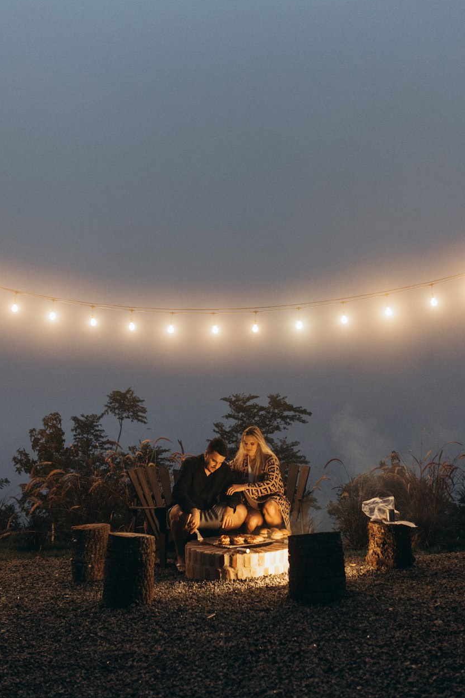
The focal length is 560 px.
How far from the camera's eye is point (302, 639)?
268 centimetres

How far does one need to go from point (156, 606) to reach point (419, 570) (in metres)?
1.89

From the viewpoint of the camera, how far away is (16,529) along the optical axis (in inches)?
252

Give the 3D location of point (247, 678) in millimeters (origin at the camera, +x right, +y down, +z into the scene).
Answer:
(63, 1346, 2354)

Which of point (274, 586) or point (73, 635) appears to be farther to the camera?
point (274, 586)

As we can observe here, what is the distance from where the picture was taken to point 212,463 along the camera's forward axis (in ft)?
15.2

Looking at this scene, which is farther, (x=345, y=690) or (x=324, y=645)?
(x=324, y=645)

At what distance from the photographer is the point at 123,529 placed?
19.4 ft

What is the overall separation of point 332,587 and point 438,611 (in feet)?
1.89

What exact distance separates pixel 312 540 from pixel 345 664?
940 millimetres

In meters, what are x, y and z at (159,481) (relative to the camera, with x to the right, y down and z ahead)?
(-0.67, 1.22, 5.22)

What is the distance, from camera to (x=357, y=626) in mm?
2804

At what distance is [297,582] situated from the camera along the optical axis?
3275 mm

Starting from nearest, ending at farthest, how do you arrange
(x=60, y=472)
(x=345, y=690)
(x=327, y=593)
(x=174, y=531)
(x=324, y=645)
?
(x=345, y=690), (x=324, y=645), (x=327, y=593), (x=174, y=531), (x=60, y=472)

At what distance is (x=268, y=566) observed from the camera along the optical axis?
3946 mm

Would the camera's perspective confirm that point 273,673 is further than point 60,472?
No

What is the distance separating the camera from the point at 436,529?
5540 millimetres

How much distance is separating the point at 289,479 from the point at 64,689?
10.0 ft

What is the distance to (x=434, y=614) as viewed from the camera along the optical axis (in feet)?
9.62

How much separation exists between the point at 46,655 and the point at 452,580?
8.15 feet

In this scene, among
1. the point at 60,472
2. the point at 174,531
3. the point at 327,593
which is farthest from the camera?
the point at 60,472

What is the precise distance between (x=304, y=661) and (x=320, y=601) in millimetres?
774

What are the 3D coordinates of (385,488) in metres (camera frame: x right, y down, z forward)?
(1.82, 1.66, 6.70)
